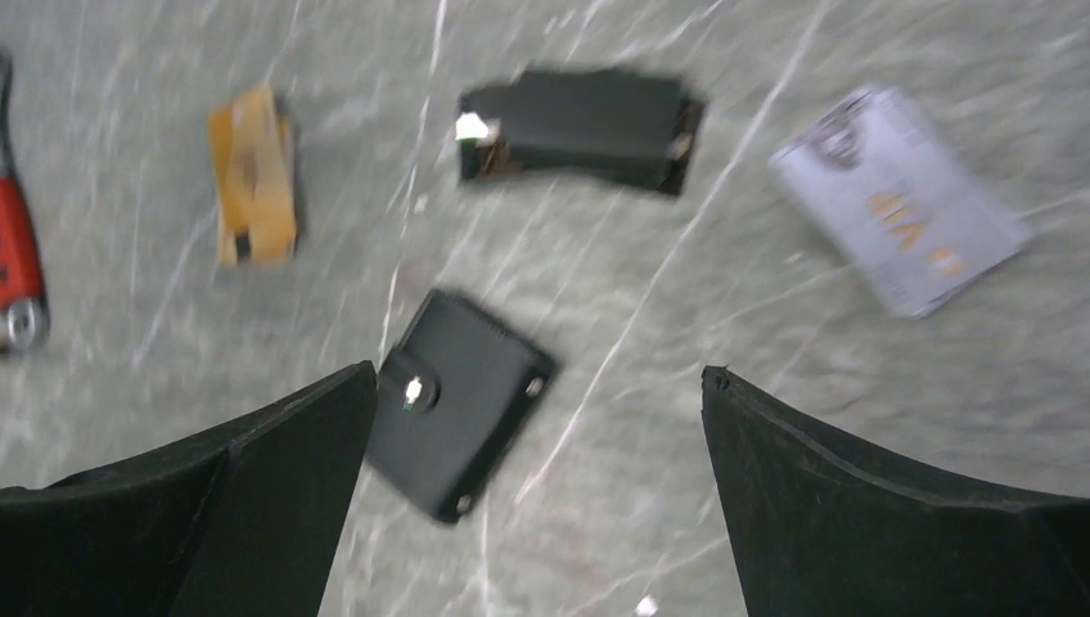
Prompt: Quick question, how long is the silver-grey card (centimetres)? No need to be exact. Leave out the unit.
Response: 9

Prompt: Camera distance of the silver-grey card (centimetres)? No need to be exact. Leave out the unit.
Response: 24

